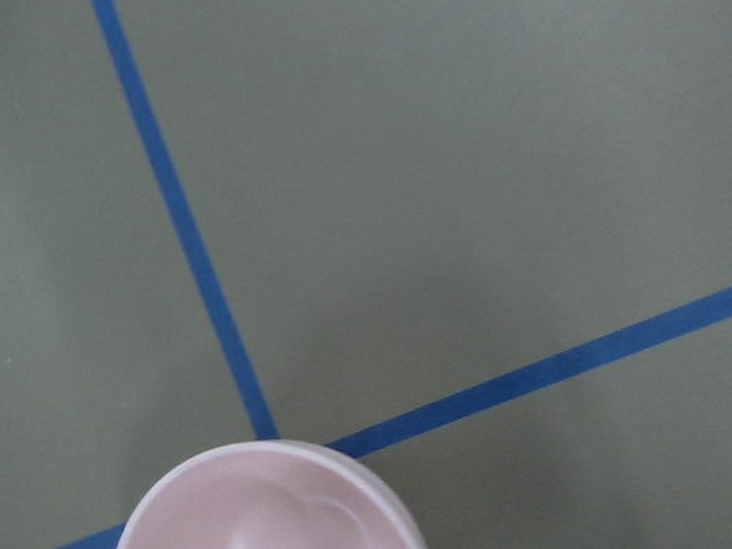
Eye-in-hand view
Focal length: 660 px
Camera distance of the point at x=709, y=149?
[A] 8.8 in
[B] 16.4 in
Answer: A
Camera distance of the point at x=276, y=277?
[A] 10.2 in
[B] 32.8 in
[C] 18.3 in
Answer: A
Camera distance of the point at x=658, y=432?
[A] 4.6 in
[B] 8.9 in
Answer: B
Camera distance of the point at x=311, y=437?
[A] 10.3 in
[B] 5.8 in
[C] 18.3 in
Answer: A
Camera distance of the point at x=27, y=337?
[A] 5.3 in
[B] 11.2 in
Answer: B
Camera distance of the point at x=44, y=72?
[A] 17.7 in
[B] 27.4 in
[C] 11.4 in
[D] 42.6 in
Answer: C
